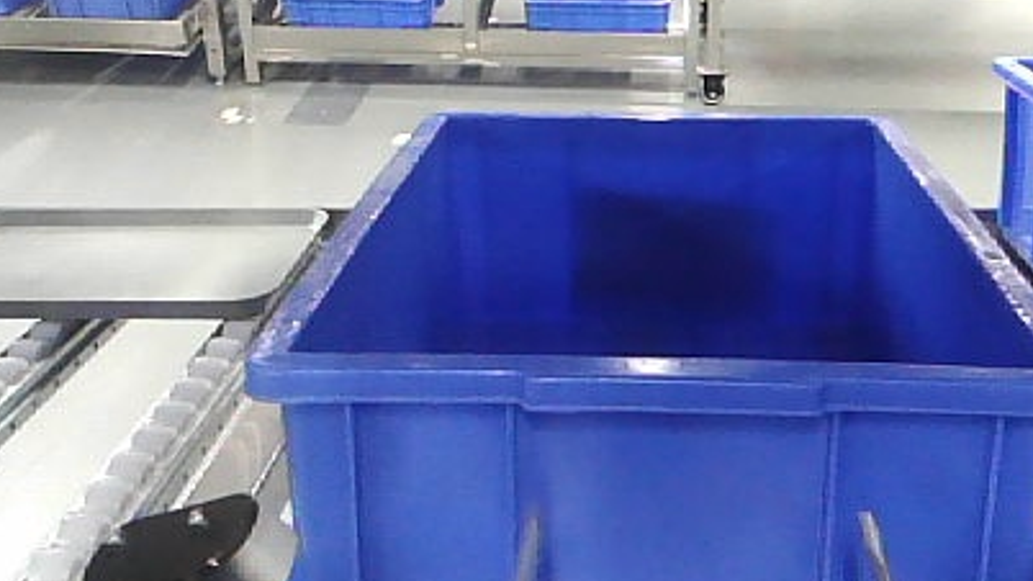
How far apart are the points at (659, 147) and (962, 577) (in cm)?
47.4
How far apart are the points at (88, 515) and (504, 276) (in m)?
0.353
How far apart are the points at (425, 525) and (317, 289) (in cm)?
12.7
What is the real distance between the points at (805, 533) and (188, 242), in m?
0.809
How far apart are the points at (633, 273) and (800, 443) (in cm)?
46.2
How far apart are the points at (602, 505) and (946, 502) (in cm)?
14.9
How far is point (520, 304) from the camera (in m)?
0.992
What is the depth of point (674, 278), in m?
0.987
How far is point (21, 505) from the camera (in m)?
2.036
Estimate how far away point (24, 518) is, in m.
2.019
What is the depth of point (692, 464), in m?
0.540
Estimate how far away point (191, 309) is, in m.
1.015
